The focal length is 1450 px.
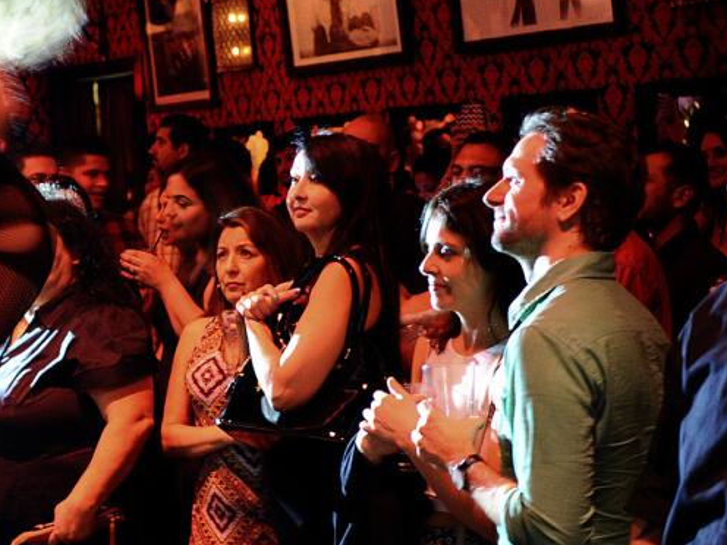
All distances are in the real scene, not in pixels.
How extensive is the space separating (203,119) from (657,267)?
5064 millimetres

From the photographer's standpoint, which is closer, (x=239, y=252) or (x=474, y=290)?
(x=474, y=290)

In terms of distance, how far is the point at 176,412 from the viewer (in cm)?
325

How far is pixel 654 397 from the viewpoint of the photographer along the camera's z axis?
197 centimetres

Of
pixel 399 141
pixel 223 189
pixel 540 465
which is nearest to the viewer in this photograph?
pixel 540 465

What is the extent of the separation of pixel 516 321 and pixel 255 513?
1078 mm

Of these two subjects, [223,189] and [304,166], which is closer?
[304,166]

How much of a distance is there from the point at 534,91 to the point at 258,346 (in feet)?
12.6

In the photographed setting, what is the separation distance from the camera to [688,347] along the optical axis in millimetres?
1657

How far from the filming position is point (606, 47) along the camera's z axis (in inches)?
241

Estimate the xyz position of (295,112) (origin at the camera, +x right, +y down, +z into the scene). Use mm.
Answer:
(-364, -860, 7718)

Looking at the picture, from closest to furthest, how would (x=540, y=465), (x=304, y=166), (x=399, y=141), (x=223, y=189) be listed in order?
(x=540, y=465), (x=304, y=166), (x=223, y=189), (x=399, y=141)

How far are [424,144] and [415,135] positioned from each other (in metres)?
0.52

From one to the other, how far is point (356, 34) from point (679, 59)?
1925mm

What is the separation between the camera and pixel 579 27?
616cm

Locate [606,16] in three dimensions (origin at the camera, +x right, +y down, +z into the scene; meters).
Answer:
(1.00, -1.06, 6.05)

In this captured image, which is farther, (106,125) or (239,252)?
(106,125)

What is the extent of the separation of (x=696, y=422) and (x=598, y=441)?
0.37 metres

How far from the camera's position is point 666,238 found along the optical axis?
4207 millimetres

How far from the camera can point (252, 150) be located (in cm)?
792

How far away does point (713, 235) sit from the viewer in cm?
493

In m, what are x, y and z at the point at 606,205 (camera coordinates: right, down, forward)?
(0.34, -0.10, 2.10)

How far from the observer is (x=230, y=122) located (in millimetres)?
8159
